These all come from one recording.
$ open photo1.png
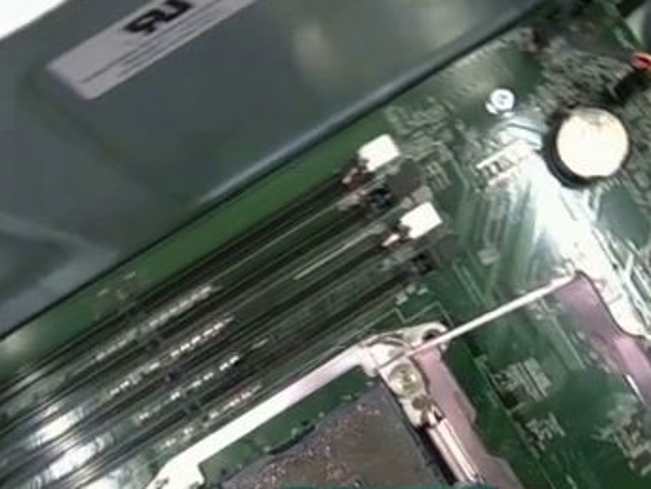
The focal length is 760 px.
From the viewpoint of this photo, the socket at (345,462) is 8 in away.
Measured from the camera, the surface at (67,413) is 8 in away.
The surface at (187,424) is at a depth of 8 in.
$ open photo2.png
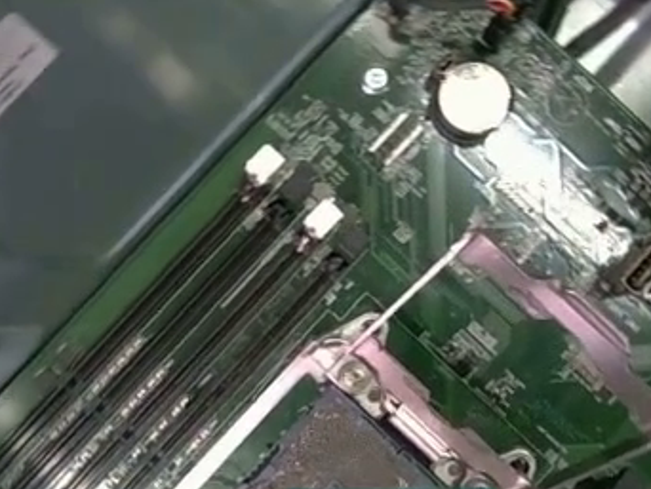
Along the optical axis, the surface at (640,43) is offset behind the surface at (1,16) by 5 in.
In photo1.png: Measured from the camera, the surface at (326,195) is 8 in away.
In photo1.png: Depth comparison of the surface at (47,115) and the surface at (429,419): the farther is the surface at (429,419).
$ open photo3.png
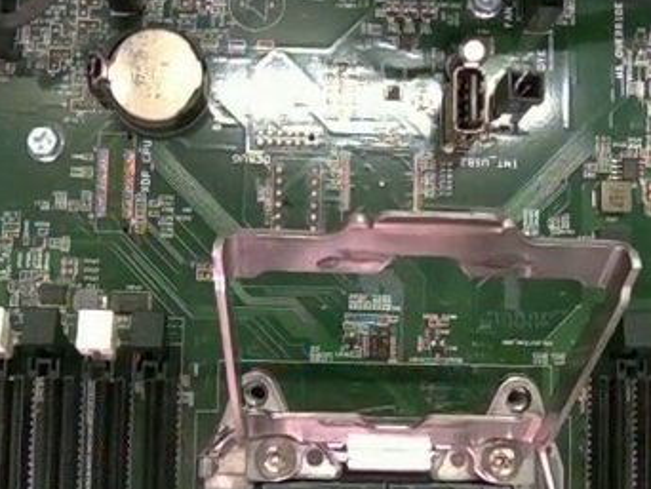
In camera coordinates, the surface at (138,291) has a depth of 6 in.
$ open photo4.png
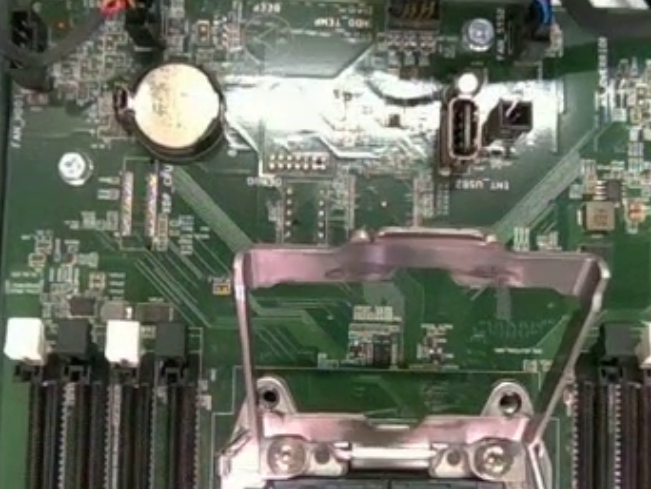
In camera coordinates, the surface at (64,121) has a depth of 7 in.
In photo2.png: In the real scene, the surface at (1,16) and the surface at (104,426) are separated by 5 in, point to point.
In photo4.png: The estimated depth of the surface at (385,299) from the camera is 7 in.
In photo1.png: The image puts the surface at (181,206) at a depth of 8 in.
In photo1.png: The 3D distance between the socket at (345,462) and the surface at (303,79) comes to 4 in.
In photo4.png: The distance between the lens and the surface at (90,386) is 7 in.
